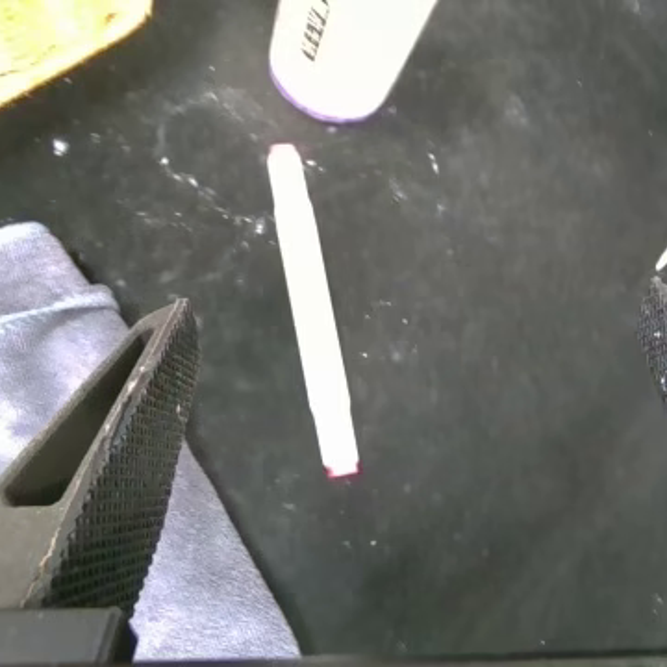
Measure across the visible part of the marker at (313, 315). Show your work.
Real span ≈ 15.7 cm
Endpoints: (281, 145), (343, 475)
Apparent span = sqrt((343 - 281)^2 + (475 - 145)^2) = 336 px
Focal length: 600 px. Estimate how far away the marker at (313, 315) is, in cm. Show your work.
Distance = focal length * real span / apparent span = 600 * 15.7 / 336 = 28.0 cm
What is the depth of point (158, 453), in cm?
9.3
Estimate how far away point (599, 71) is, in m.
0.370
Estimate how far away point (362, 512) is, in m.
0.254
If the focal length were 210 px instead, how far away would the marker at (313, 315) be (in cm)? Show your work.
Distance = focal length * real span / apparent span = 210 * 15.7 / 336 = 9.8 cm
